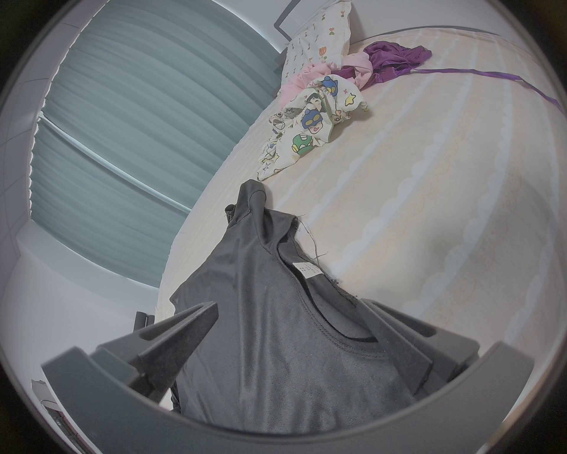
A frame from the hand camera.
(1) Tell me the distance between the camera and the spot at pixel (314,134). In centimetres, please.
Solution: 24.6
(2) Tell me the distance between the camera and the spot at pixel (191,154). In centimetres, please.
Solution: 122.8
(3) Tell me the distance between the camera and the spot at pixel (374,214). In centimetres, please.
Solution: 14.4
